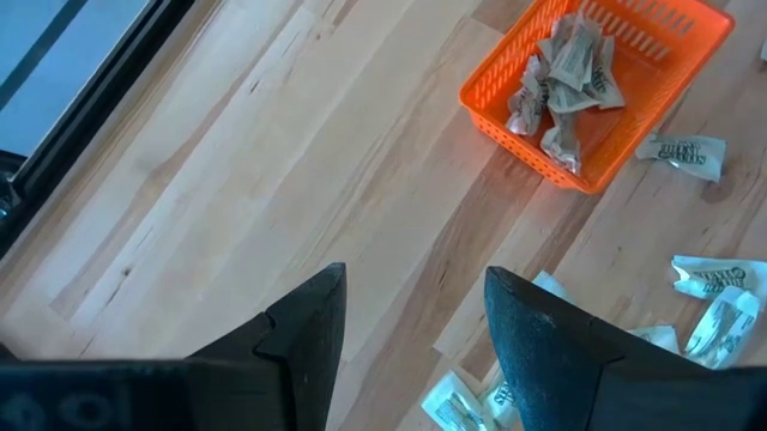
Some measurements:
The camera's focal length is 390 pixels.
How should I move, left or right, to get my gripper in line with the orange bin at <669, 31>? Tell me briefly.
The orange bin at <669, 31> is positioned to the gripper's right.

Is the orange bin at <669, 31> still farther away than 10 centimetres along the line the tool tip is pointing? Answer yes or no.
Yes.

